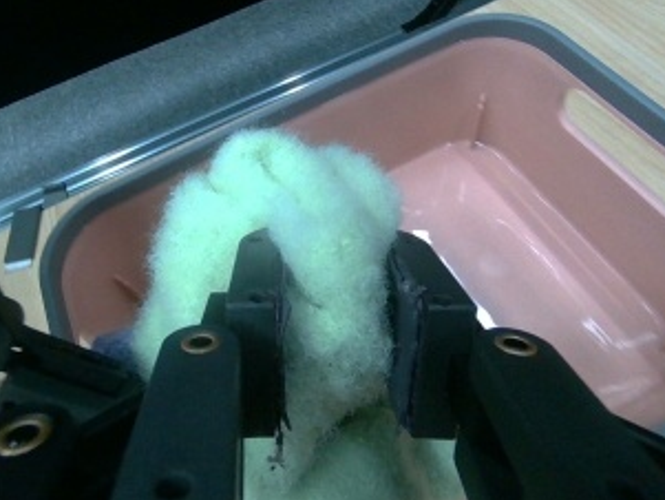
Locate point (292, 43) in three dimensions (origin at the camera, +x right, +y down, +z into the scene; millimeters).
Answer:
(-90, -456, 1051)

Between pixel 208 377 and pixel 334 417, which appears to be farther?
pixel 334 417

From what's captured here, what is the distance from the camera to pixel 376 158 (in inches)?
11.77

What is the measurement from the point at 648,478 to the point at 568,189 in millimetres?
252

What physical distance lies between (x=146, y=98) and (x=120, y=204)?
2.944 feet

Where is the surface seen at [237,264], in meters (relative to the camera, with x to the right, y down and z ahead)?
(-0.016, 0.002, 0.081)

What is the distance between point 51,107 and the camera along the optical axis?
1.026m

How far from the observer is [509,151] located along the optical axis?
304 mm

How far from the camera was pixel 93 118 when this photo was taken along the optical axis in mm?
1001

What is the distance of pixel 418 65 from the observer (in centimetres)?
25.5

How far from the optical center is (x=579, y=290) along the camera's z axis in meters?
0.269

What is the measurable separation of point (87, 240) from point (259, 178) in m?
0.174

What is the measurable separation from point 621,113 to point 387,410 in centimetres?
20.2

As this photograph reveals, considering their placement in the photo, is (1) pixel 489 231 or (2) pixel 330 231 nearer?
(2) pixel 330 231

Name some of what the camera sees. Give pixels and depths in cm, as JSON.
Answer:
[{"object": "glove", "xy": [301, 193], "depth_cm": 8.8}]

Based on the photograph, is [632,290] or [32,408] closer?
[32,408]

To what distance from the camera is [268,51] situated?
1046 mm

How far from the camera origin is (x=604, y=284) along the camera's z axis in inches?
10.60
